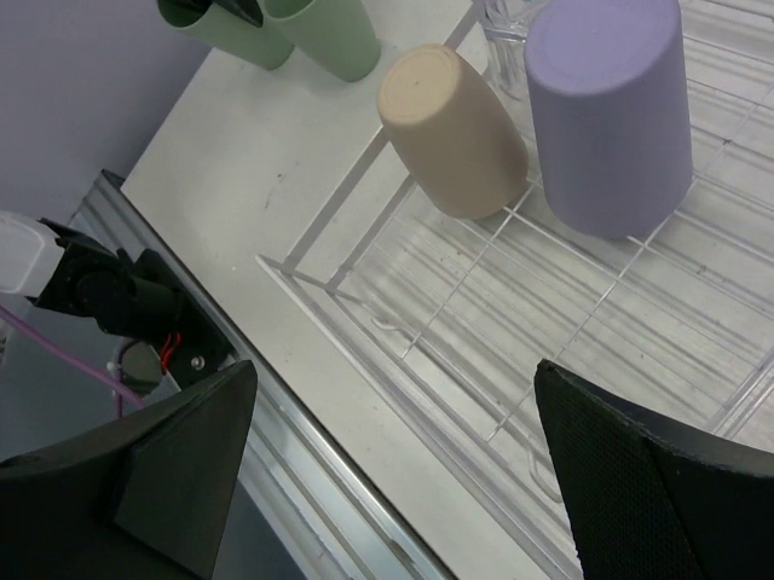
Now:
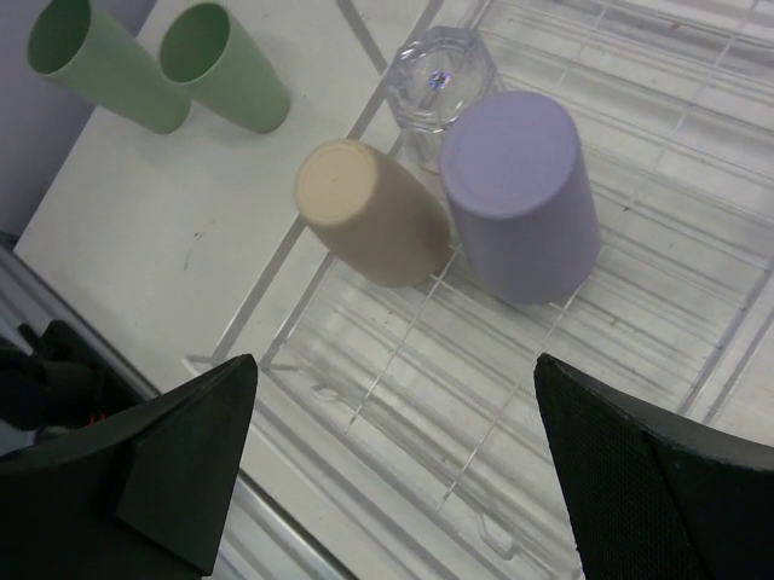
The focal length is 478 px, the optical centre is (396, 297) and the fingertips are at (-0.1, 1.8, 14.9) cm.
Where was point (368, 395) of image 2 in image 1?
[426, 327]
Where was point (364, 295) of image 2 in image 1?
[435, 235]
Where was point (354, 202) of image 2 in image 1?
[434, 102]
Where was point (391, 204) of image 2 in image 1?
[469, 108]
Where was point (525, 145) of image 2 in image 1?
[619, 22]
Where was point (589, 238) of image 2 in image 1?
[679, 154]
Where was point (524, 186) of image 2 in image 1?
[612, 62]
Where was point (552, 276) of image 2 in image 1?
[631, 195]
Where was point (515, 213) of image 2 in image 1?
[600, 89]
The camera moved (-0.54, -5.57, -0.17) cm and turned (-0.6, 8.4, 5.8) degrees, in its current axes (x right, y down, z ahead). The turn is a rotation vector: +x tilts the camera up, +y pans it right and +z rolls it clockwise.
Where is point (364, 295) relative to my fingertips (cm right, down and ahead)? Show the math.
Same point in image 1: (435, 235)
Lens distortion: small
With the camera's turn undone = (435, 235) rotated by (0.6, -8.4, -5.8) degrees = (358, 230)
Shift in y = 230 - 295 = -65 px
Pixels from centre = 230 - 297 = -67 px
Depth = (focal length · move down - pixels from centre · move ahead) / shift = (478 · (-5.57) - (-67) · (-0.17)) / (-65) = (-2662.46 - 11.39) / (-65) = -2673.85 / (-65) = 41.1 cm
Right of the camera = (x - centre x) · depth / focal length = (364 - 396) · 41.1 / 478 = -2.8 cm
Down from the camera = (y - centre y) · depth / focal length = (295 - 297) · 41.1 / 478 = -0.2 cm
Offset = (right, down, depth) - fingertips = (-2.8, -0.2, 41.1) - (-0.1, 1.8, 14.9) = (-2.7, -2.0, 26.2) cm
Between the fingers? no
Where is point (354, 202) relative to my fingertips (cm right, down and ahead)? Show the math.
Same point in image 1: (434, 102)
Lens distortion: small
With the camera's turn undone = (434, 102) rotated by (0.6, -8.4, -5.8) degrees = (344, 96)
Shift in y = 96 - 202 = -106 px
Pixels from centre = 96 - 297 = -201 px
Depth = (focal length · move down - pixels from centre · move ahead) / shift = (478 · (-5.57) - (-201) · (-0.17)) / (-106) = (-2662.46 - 34.17) / (-106) = -2696.63 / (-106) = 25.4 cm
Right of the camera = (x - centre x) · depth / focal length = (354 - 396) · 25.4 / 478 = -2.2 cm
Down from the camera = (y - centre y) · depth / focal length = (202 - 297) · 25.4 / 478 = -5.0 cm
Offset = (right, down, depth) - fingertips = (-2.2, -5.0, 25.4) - (-0.1, 1.8, 14.9) = (-2.1, -6.8, 10.5) cm
Between the fingers? no
